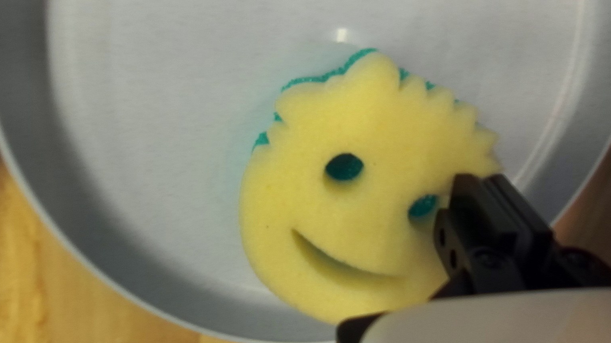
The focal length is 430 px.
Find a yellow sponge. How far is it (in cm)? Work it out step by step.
Location: (341, 208)
Edge pixels: (302, 312), (416, 76)
Apparent size = √((416 − 302)² + (312 − 76)²) = 262 px
True size ≈ 9.8 cm
Depth = focal length × true size ÷ apparent size = 430 × 9.8 ÷ 262 = 16.1 cm
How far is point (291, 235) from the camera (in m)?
0.159
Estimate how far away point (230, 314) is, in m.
0.200
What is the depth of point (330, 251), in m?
0.162
